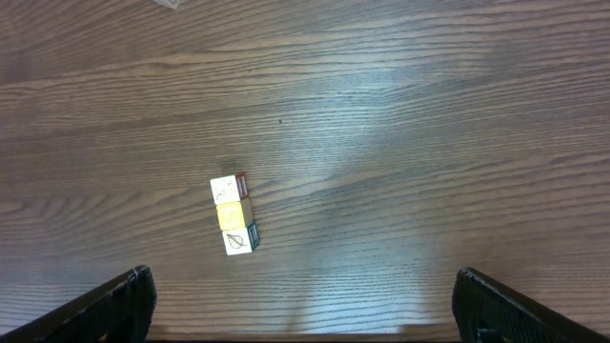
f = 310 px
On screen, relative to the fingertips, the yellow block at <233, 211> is higher.
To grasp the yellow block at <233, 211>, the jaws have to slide left.
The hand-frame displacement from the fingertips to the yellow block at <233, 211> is 7.8 cm to the left, 11.5 cm down and 22.5 cm forward.
